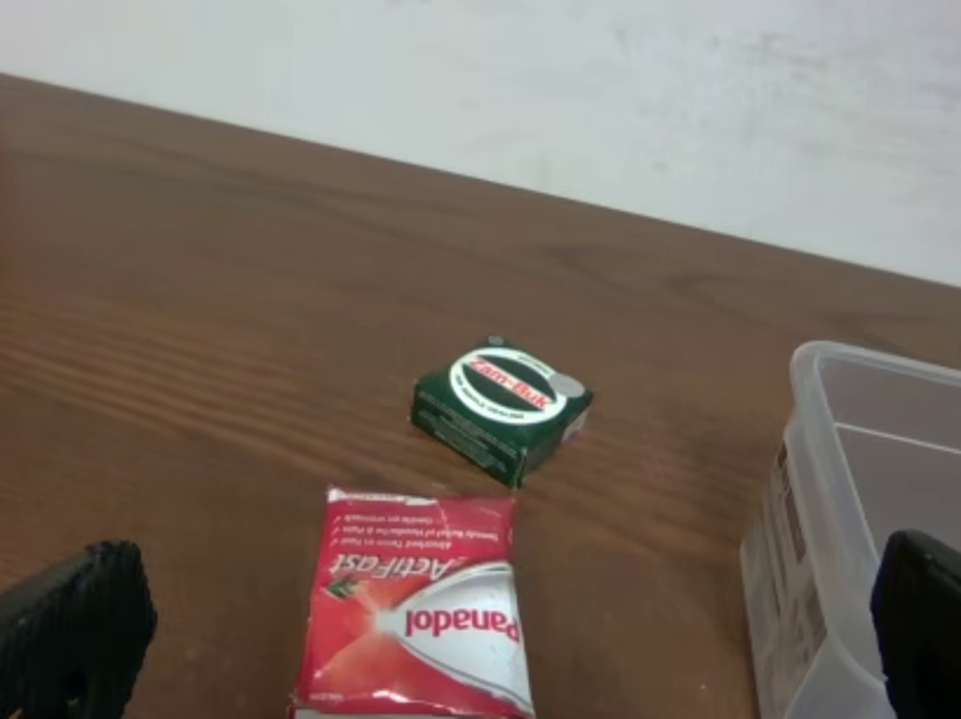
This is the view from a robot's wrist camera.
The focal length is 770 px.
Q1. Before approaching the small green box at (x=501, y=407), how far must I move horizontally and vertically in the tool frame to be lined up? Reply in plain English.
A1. The alignment correction needed for the small green box at (x=501, y=407) in the tool frame is 0.3 cm to the right and 12.0 cm down.

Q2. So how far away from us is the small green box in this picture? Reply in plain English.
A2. The distance from the camera to the small green box is 34.3 cm.

